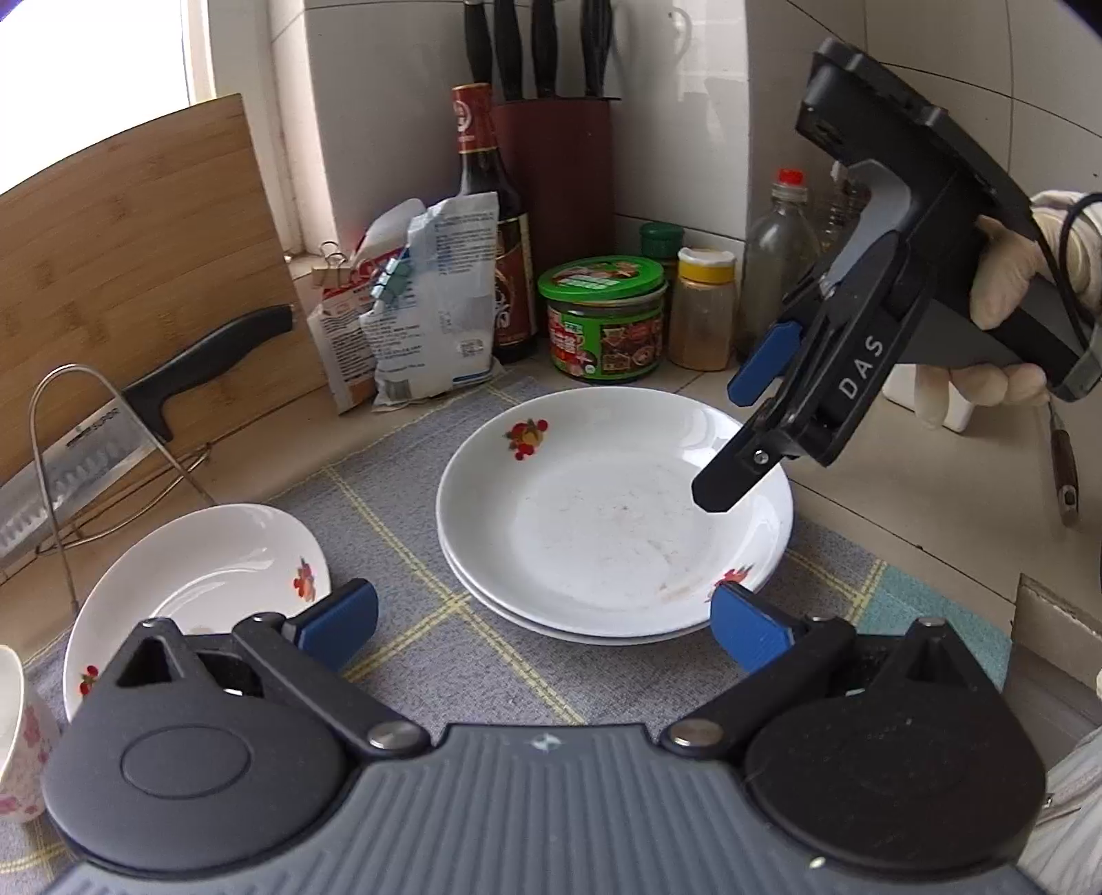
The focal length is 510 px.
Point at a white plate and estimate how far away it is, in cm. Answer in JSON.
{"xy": [587, 535], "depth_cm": 27.9}
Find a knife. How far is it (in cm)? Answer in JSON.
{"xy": [105, 445], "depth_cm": 24.2}
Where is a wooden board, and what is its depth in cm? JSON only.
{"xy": [131, 246], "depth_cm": 24.3}
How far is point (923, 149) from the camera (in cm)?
11.3
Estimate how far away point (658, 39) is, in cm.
33.4
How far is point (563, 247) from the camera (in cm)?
43.8
